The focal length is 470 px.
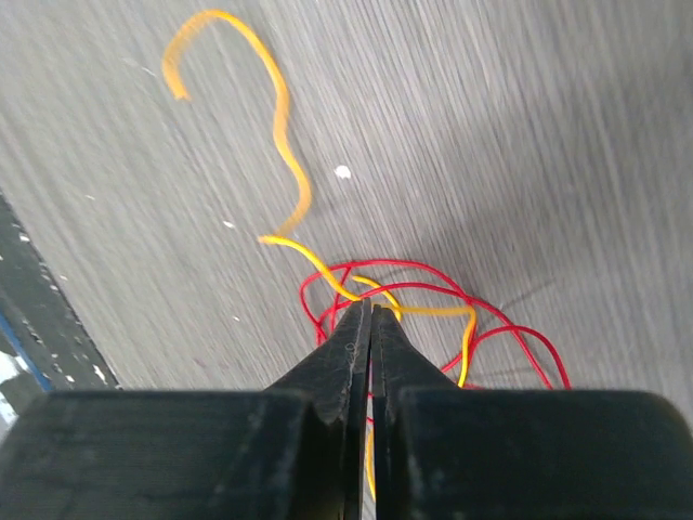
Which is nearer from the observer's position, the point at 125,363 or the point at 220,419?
the point at 220,419

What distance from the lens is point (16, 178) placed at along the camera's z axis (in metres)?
0.25

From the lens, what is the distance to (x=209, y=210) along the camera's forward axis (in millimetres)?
216

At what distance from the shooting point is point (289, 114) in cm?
18.4

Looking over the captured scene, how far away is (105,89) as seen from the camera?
0.21m

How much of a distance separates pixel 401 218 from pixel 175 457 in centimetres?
15.9

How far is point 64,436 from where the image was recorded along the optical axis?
3.4 centimetres

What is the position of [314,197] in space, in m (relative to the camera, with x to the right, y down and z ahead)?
(-0.013, -0.026, 0.195)

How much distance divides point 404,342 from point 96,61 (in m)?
0.19

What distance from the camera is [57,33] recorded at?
207 mm

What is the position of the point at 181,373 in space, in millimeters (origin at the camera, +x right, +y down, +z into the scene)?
(-92, 63, 268)

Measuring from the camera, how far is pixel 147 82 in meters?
0.20

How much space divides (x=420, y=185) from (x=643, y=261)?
8.4 cm

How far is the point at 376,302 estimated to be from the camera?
0.20 metres

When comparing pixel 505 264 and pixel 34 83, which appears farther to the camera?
pixel 34 83

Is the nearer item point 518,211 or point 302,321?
point 518,211

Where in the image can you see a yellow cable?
[286, 153]

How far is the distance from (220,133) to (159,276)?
8.7 centimetres
